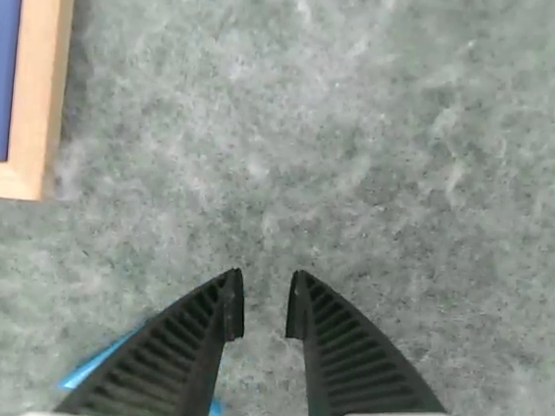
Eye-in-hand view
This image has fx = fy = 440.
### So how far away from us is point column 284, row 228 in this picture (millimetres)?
Approx. 139mm.

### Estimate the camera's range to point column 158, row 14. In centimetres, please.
Approx. 13.0cm.

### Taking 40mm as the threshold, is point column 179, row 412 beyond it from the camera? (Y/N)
Y.

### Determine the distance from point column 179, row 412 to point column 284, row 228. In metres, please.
Approx. 0.070m.

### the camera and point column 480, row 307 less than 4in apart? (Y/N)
N.

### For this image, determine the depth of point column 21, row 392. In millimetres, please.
Approx. 134mm.

